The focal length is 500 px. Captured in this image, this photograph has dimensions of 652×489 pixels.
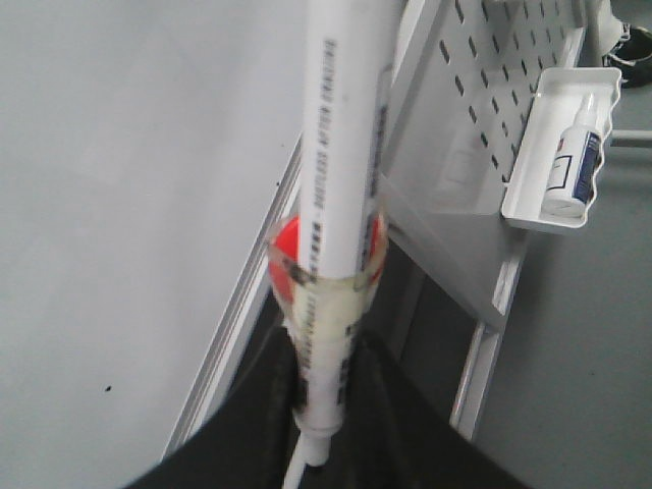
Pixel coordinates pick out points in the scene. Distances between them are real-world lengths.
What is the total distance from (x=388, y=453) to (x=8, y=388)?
0.150 m

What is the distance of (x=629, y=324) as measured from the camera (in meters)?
0.868

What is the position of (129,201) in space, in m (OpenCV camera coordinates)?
(-0.074, -0.009, 0.190)

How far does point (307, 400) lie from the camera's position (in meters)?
0.115

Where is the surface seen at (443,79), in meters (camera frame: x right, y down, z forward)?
(0.093, -0.114, 0.400)

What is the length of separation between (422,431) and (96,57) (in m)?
0.161

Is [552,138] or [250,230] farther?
[552,138]

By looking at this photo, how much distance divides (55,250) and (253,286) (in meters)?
0.097

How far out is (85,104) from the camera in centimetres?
17.2

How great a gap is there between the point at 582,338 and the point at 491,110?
58.3 cm

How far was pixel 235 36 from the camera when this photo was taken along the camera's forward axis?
21.9 cm

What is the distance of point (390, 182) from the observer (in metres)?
0.337

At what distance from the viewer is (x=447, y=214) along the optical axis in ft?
1.444

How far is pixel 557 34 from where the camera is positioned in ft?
2.112

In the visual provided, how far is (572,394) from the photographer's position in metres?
0.864

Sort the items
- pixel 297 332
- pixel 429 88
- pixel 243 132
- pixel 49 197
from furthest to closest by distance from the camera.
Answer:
pixel 429 88 → pixel 243 132 → pixel 49 197 → pixel 297 332

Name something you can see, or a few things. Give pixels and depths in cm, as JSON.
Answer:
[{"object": "bottle", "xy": [576, 148], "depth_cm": 53.1}]

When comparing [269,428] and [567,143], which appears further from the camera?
[567,143]
